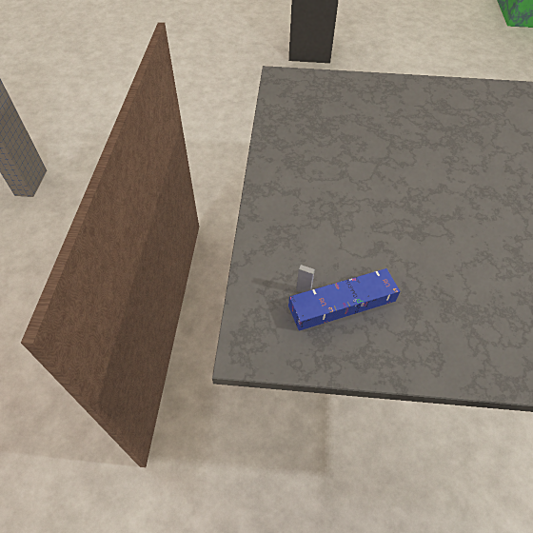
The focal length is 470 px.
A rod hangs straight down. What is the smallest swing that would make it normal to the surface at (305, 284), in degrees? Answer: 90
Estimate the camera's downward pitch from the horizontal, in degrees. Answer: 55
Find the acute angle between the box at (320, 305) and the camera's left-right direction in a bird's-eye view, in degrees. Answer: 19
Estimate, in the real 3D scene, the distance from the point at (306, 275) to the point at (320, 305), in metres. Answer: 0.06
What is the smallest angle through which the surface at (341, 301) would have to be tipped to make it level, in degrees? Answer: 0
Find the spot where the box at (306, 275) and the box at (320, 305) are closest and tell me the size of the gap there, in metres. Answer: 0.01
